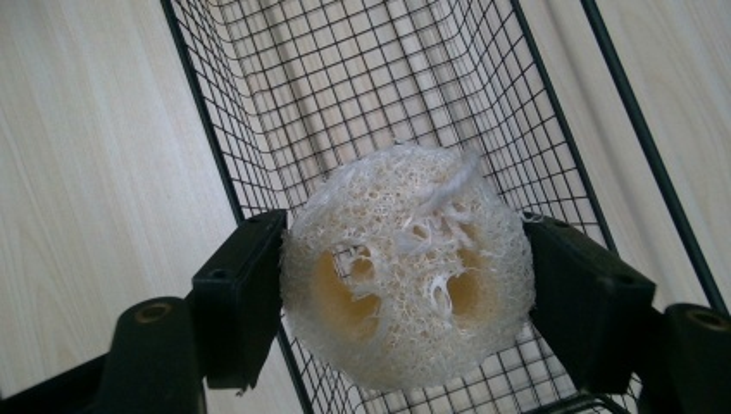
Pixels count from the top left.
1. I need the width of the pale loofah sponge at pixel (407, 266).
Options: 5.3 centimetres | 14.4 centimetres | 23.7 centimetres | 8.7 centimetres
5.3 centimetres
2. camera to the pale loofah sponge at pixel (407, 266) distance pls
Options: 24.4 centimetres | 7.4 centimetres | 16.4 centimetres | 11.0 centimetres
7.4 centimetres
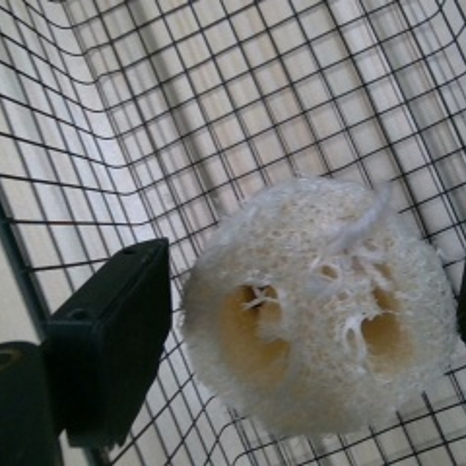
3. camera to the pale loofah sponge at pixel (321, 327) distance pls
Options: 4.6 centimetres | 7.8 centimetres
7.8 centimetres
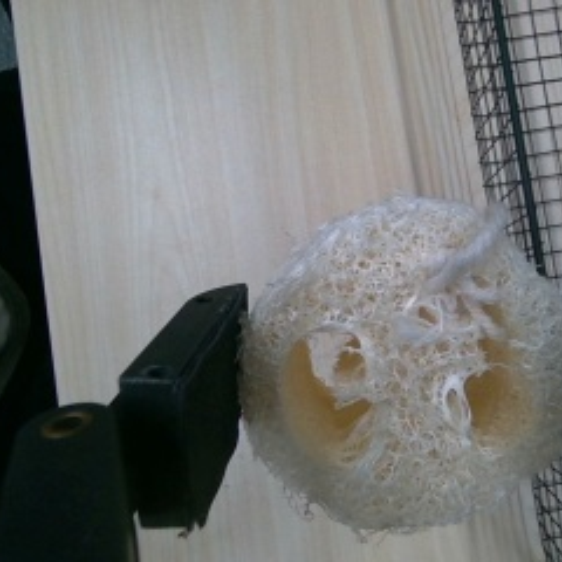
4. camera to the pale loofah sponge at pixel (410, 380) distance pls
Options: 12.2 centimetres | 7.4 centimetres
7.4 centimetres
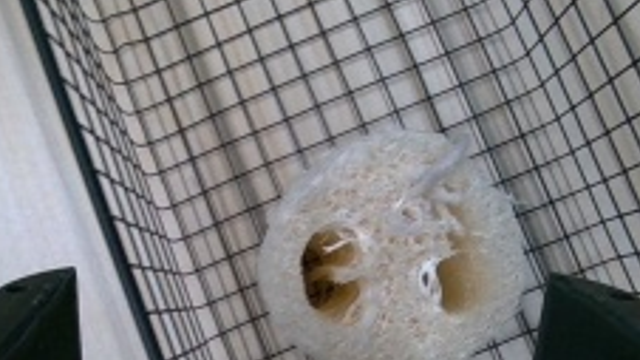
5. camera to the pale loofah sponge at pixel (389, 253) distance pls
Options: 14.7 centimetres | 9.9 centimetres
14.7 centimetres
